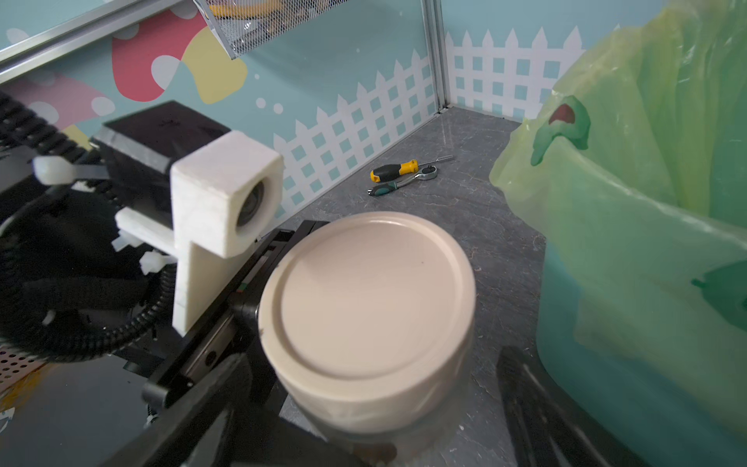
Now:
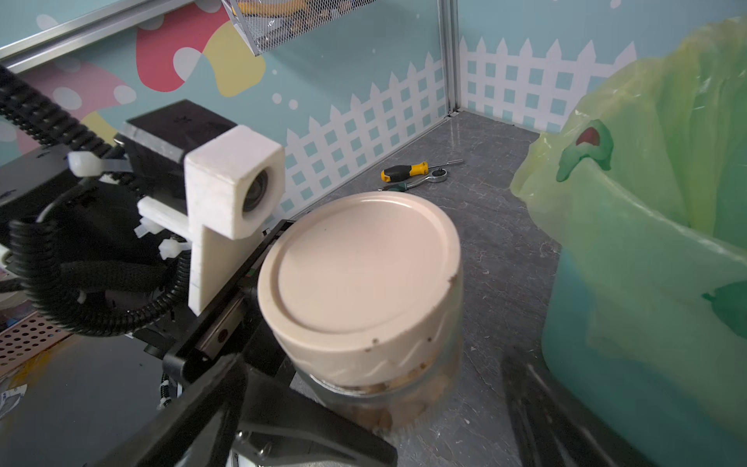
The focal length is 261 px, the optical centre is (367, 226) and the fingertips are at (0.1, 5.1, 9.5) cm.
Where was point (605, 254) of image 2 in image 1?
[587, 242]
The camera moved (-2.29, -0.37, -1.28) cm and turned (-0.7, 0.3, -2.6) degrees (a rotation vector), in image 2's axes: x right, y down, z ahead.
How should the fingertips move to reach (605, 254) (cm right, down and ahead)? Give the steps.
Match in image 1: (587, 242)
Lens distortion: small
With the camera's turn undone = (587, 242) rotated by (0.7, -0.3, 2.6) degrees = (584, 249)
Parallax in x = 584 - 605 = -21 px
Pixels from centre = 584 - 367 = 217 px
Depth = (focal length × move right - pixels from centre × move ahead) / parallax = (261 × (-2.29) - 217 × (-1.28)) / (-21) = (-597.69 - (-277.76)) / (-21) = -319.93 / (-21) = 15.2 cm
Right of the camera = (x - centre x) × depth / focal length = (605 - 367) × 15.2 / 261 = 13.9 cm
Down from the camera = (y - centre y) × depth / focal length = (254 - 226) × 15.2 / 261 = 1.6 cm
Offset = (right, down, depth) - fingertips = (13.9, 1.6, 15.2) - (0.1, 5.1, 9.5) = (13.8, -3.5, 5.7) cm
Between the fingers? no
